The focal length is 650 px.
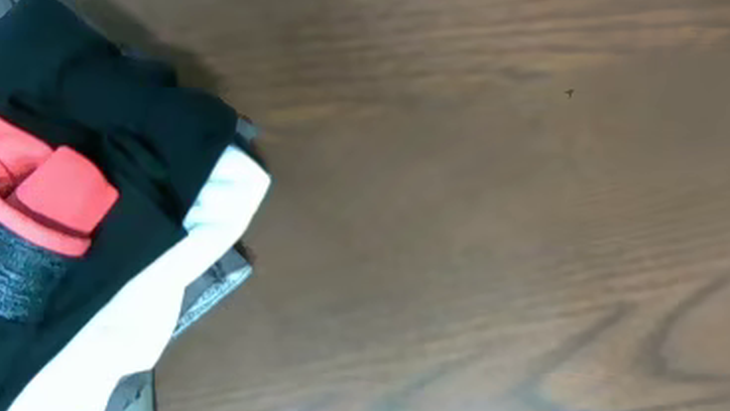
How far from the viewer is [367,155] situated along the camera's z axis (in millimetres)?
468

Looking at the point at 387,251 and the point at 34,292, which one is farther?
the point at 387,251

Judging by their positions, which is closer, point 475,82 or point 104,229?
point 104,229

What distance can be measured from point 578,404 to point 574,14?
0.294m

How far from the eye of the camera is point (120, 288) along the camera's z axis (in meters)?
0.353

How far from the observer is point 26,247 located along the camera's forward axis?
1.036 feet

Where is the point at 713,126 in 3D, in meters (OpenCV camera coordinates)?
(0.269, -0.062, 0.475)

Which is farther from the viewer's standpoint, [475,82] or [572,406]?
[475,82]

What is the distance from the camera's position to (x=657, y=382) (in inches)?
16.99

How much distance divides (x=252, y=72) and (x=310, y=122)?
5.6 cm

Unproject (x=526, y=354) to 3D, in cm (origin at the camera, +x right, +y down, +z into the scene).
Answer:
(11.2, 10.3, 43.6)

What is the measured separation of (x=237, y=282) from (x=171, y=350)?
6.5 cm

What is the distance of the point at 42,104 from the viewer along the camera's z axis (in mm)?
374

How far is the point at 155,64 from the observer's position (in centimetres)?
39.3

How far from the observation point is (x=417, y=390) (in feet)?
1.414

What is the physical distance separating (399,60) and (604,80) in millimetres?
158

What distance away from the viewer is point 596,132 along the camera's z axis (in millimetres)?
473

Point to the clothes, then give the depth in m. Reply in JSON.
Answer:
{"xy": [8, 243], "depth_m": 0.314}
